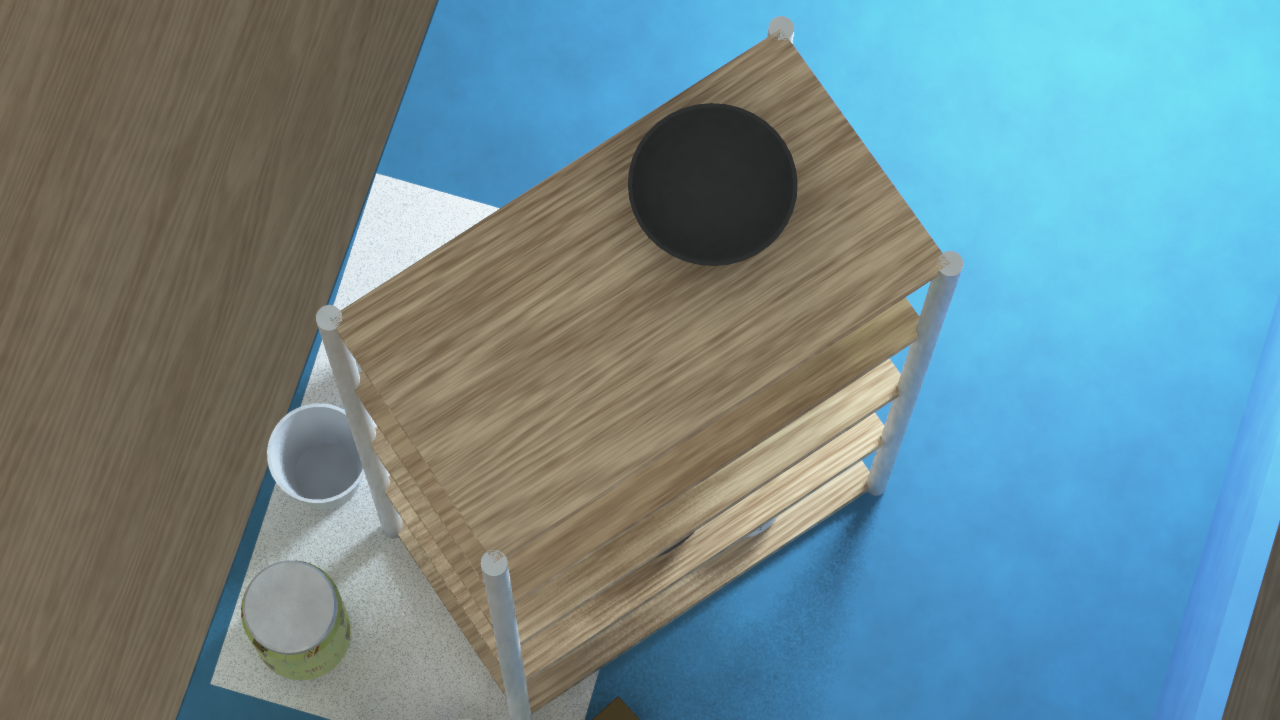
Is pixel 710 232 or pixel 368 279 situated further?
pixel 368 279

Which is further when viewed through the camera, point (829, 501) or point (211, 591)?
point (211, 591)

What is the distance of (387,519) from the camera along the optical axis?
3111 mm

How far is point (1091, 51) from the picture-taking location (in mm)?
3308

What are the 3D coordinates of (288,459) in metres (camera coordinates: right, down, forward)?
(-0.308, 0.087, 3.180)

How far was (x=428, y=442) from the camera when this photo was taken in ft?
8.079

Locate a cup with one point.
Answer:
(315, 456)

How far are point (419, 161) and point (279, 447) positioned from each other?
0.310 meters

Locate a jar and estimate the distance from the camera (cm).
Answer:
(296, 620), 304.1 cm

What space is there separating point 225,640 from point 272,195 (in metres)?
0.927

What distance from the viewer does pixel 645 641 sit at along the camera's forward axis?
124.96 inches

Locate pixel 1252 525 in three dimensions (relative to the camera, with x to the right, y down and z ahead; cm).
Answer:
(48.5, 13.1, 286.9)

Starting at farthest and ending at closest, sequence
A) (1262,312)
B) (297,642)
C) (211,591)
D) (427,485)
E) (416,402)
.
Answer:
(211,591), (1262,312), (297,642), (427,485), (416,402)

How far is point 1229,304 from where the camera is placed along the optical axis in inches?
128.00

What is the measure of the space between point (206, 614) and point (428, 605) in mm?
756

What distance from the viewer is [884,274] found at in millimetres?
2493

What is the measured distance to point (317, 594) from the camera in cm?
304.7

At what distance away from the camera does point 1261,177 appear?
3.280 meters

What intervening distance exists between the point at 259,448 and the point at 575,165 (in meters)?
1.479
